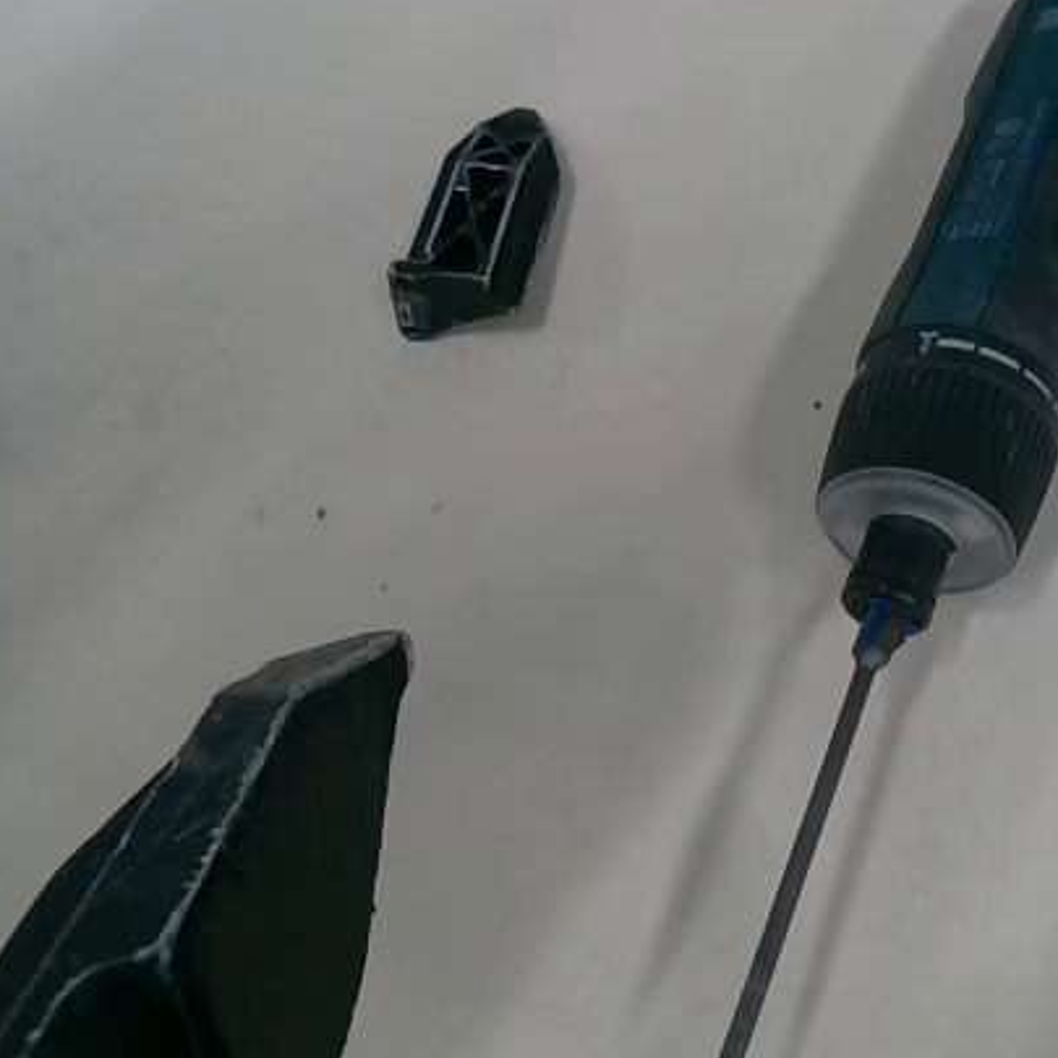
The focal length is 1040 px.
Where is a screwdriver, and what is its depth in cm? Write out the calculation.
Location: (957, 400)
Edge pixels: (816, 505), (1010, 569)
Apparent size = √((1010 − 816)² + (569 − 505)²) = 204 px
Actual size ≈ 3.3 cm
Distance from the camera = focal length × actual size / apparent size = 1040 × 3.3 / 204 = 16.8 cm
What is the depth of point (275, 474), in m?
0.213
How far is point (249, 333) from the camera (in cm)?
23.3
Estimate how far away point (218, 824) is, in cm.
6.3
